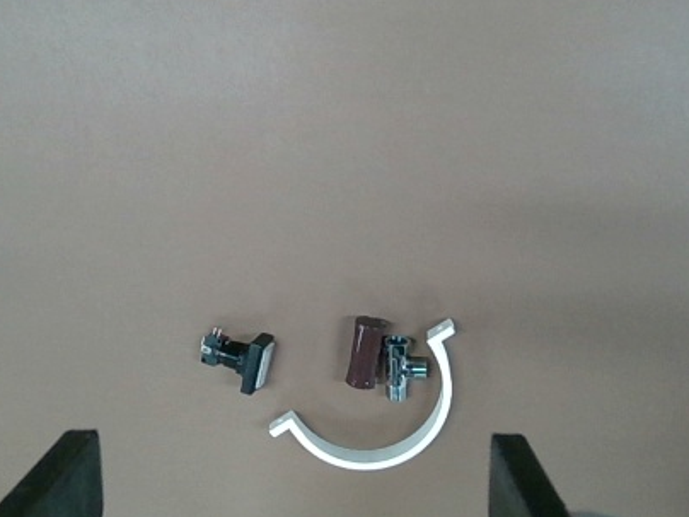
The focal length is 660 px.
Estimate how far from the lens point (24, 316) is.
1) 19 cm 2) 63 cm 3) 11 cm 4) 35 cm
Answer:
2)
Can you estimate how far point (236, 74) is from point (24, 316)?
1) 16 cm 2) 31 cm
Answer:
2)
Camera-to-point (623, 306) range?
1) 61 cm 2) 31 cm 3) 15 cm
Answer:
1)
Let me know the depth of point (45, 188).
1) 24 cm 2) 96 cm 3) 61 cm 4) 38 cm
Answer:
3)
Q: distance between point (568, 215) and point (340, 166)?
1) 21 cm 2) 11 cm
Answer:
1)
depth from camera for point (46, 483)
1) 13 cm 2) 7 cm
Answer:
1)
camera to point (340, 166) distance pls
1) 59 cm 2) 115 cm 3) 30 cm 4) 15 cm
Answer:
1)
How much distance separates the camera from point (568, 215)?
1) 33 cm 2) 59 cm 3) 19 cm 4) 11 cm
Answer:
2)
